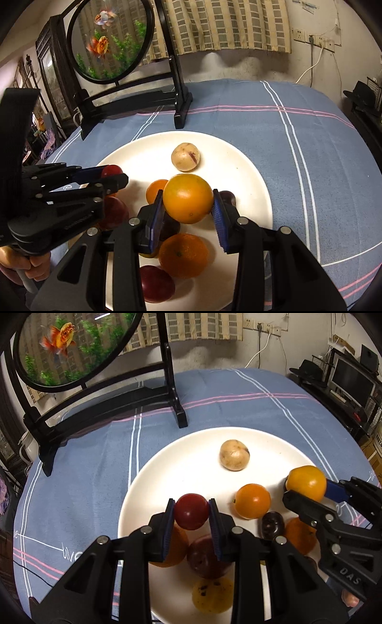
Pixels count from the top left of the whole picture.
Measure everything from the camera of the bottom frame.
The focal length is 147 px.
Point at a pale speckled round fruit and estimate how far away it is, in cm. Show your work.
Location: (234, 458)
Edges: (218, 454), (249, 456)
Span in the image = sqrt((249 - 218)**2 + (456 - 454)**2) = 31 px
True span ~ 3.9 cm
Depth = focal length * true span / span in the image = 147 * 3.9 / 31 = 18.5 cm
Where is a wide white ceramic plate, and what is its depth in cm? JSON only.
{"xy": [191, 451], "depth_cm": 19.0}
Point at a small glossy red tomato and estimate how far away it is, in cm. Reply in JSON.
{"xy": [191, 511], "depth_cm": 10.5}
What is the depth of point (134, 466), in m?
0.210
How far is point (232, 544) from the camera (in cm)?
7.0
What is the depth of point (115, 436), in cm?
25.6
